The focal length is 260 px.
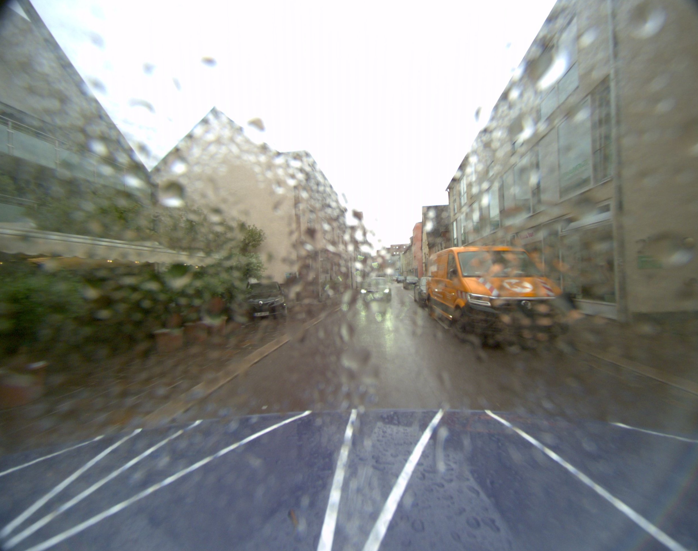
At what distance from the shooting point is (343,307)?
13.1 metres

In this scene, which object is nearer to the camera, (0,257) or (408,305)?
(0,257)

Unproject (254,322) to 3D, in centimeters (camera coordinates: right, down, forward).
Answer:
(-330, 165, 913)

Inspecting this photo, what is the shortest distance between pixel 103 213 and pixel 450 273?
10.4 metres

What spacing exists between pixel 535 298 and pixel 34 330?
25.6 ft

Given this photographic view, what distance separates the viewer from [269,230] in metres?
14.2

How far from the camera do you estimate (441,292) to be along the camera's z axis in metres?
7.53

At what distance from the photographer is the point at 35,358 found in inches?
236

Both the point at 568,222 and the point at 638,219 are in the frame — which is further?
the point at 568,222

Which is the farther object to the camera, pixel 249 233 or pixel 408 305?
pixel 408 305

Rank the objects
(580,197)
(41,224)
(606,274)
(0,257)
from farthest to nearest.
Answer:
(41,224), (580,197), (606,274), (0,257)

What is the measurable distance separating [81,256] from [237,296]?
3.17 meters

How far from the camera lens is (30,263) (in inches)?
147

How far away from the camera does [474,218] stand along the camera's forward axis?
18.1 metres

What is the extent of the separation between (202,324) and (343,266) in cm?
1850

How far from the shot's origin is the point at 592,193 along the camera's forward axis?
703 centimetres

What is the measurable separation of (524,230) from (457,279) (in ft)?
23.6

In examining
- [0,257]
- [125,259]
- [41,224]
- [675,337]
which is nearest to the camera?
[0,257]

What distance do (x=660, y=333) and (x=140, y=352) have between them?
485 inches

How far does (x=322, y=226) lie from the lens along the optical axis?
60.2ft

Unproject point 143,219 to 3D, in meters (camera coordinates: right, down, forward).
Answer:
(-7.04, -1.90, 9.12)

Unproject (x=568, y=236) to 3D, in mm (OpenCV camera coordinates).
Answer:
(7034, -1235, 8141)

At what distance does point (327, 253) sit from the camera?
18.6m
